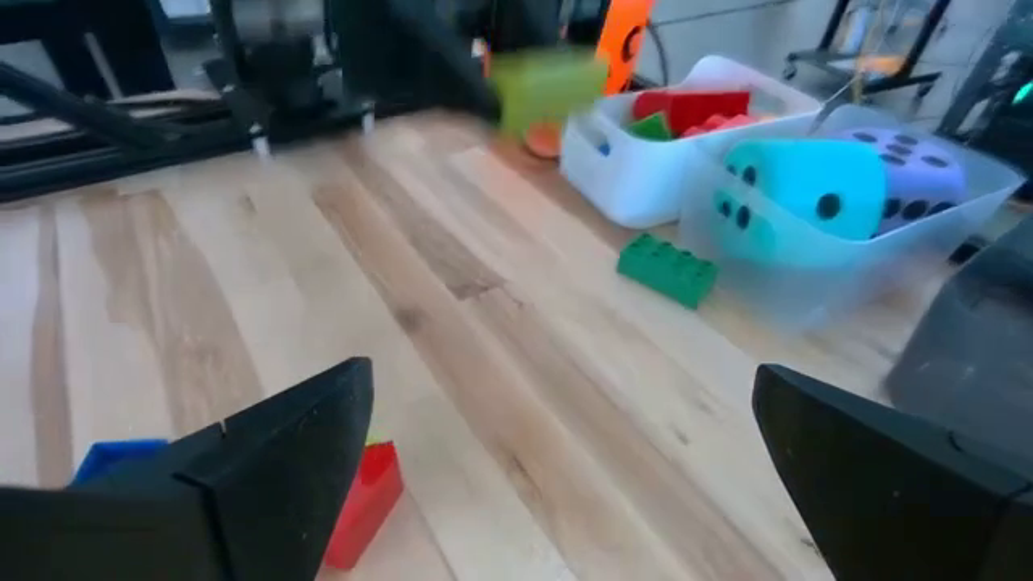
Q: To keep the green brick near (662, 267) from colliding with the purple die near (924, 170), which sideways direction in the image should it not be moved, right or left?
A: right
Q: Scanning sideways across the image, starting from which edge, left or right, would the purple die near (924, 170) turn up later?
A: left
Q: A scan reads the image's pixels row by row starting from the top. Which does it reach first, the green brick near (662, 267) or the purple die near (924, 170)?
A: the purple die
